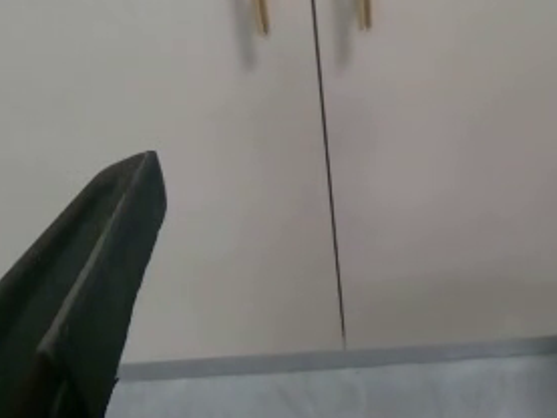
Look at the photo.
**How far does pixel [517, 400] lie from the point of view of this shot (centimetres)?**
about 87.4cm

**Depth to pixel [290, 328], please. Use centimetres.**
about 82.4cm

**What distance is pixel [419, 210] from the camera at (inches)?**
about 27.2in

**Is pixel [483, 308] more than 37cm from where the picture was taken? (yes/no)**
yes

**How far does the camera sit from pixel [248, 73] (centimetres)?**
about 59.3cm

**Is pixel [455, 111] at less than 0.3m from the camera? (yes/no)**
no

